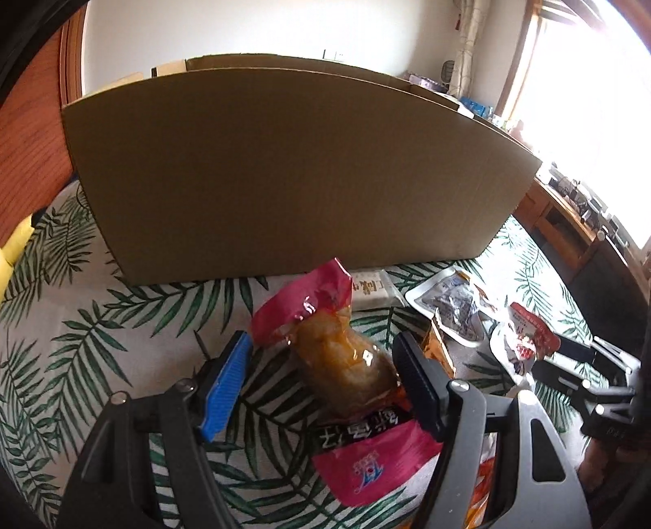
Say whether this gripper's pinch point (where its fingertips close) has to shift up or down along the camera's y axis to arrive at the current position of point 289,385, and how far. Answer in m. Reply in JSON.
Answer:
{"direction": "down", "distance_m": 0.024}

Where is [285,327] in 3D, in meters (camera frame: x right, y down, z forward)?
(-0.018, 0.027, 0.115)

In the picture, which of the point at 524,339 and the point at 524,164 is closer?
the point at 524,164

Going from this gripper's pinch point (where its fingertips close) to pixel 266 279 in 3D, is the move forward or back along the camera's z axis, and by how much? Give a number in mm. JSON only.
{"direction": "forward", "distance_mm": 28}

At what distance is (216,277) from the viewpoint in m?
0.147

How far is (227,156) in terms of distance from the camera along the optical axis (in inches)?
3.44

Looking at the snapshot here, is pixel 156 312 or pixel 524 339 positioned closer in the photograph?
pixel 156 312

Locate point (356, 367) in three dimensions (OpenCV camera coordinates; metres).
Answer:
(0.013, 0.040, 0.097)

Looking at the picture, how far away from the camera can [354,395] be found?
3.62 inches

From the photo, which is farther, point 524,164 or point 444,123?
point 524,164

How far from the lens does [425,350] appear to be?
0.410ft

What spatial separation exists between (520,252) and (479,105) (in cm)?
175.1

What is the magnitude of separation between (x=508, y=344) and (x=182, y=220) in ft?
0.753

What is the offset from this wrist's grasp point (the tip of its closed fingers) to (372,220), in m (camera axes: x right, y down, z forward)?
(0.028, -0.063, 0.009)

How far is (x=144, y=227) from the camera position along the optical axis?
0.330 ft

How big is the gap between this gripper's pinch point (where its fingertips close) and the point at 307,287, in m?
0.029

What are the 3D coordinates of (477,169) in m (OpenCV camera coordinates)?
(0.094, -0.062, 0.123)

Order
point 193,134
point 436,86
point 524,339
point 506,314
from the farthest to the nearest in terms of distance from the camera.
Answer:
1. point 436,86
2. point 506,314
3. point 524,339
4. point 193,134

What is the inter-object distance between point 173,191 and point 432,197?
138 mm

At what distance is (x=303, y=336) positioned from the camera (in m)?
0.106

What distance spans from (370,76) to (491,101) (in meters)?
1.784

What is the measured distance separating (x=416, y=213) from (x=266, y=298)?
0.105 metres

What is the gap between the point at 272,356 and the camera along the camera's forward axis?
126 mm

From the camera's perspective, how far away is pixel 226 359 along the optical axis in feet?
0.288

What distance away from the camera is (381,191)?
0.123 metres

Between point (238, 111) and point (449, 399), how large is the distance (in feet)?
0.409

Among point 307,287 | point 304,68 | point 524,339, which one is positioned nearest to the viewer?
point 307,287
